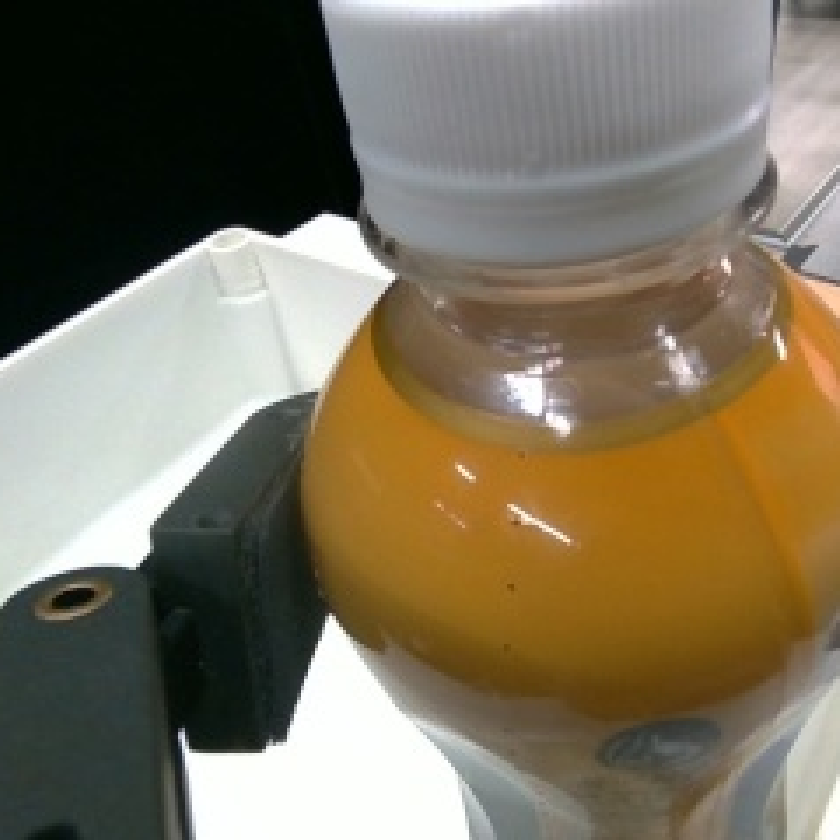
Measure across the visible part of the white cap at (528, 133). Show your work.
Actual size ~ 3.4 cm
Edges: (355, 133), (764, 133)
Size in the image = 764 - 355 = 409 px
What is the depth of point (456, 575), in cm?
6.5
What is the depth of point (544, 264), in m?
0.060
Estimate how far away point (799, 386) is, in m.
0.070
